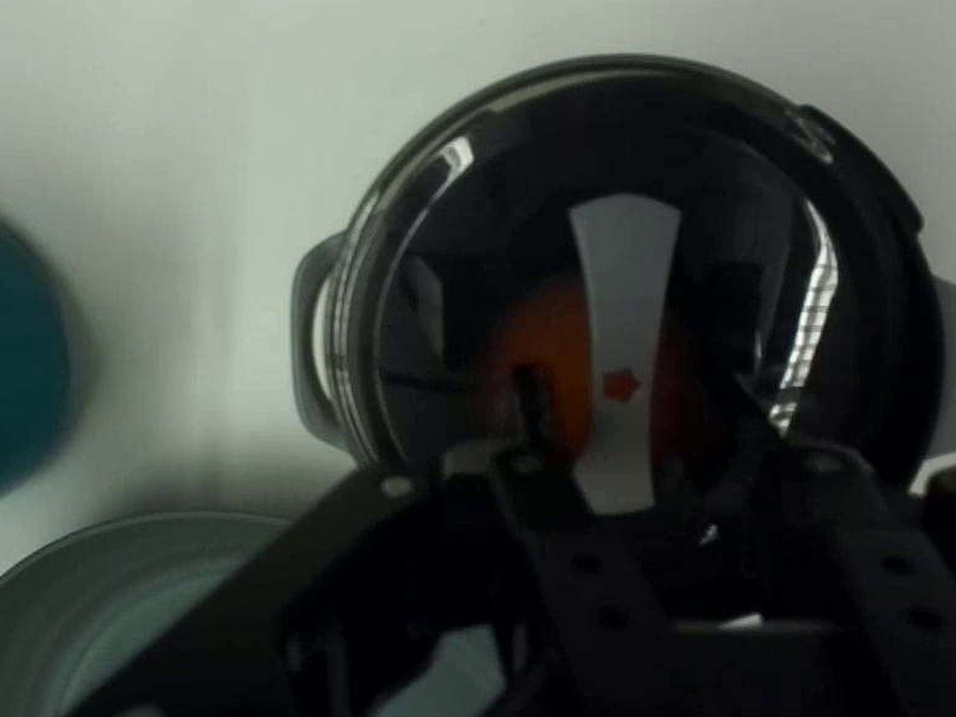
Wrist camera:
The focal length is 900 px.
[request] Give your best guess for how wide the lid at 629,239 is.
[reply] 0.069 metres.
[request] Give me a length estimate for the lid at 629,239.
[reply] 0.103 metres.
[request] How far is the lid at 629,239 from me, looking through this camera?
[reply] 0.157 metres.
